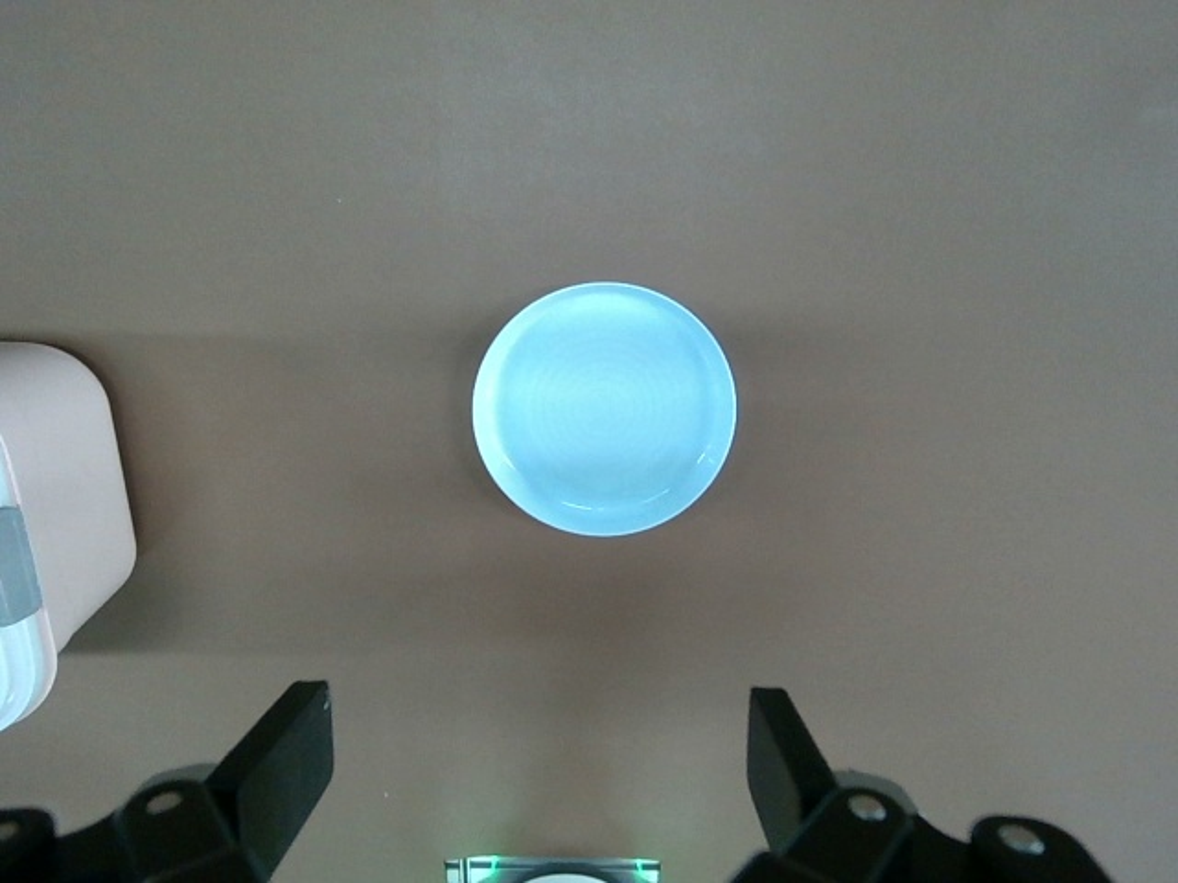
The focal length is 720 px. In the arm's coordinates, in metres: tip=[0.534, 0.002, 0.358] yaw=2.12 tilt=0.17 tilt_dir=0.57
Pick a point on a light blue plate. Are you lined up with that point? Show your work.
Light blue plate: at (602, 387)
Where the gripper would land: (570, 385)
Gap right in the image ≈ 0.023 m
Gap up in the image ≈ -0.001 m
Image right, in the arm's axes = (cos(yaw), sin(yaw)) = (cos(2.12), sin(2.12)) = (-0.522, 0.853)
Image up, in the arm's axes = (-sin(yaw), cos(yaw)) = (-0.853, -0.522)
Move = gap right · image right + gap up · image up = 0.023 · (-0.522, 0.853) + (-0.001) · (-0.853, -0.522) = (-0.011, 0.020) m
Goal = tip + move = (0.534, 0.002) + (-0.011, 0.020) = (0.523, 0.022) m
Distance to move = √((-0.011)² + 0.020²) = 0.023 m
Lined up (within 0.02 m)? 0.023 ≥ 0.02, so no
